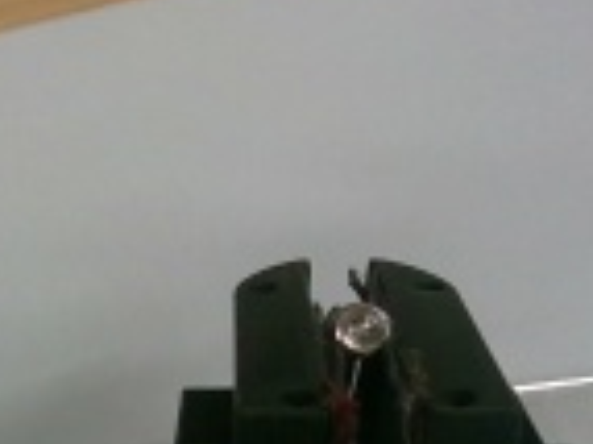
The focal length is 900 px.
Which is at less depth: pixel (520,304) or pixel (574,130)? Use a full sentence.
Measured from the camera, the closer of pixel (520,304) and pixel (574,130) is pixel (520,304).
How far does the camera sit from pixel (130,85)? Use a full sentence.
The photo places pixel (130,85) at a depth of 21.0 centimeters.
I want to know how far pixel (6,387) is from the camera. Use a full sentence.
The depth of pixel (6,387) is 16.1 centimeters.
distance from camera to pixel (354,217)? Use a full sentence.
From the viewpoint of this photo, pixel (354,217) is 19.6 centimeters away.
